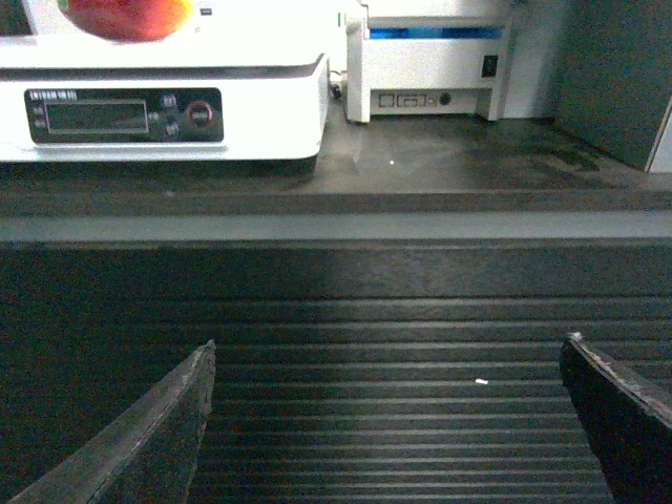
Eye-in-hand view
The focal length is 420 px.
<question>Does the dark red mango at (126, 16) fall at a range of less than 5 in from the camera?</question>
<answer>no</answer>
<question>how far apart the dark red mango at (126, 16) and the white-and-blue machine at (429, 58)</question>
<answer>27.9 cm</answer>
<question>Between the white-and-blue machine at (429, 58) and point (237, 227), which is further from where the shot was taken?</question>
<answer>the white-and-blue machine at (429, 58)</answer>
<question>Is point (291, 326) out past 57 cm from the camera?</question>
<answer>no</answer>
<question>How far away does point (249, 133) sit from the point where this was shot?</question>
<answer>29.1 cm</answer>
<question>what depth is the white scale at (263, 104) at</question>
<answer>28.5 cm</answer>
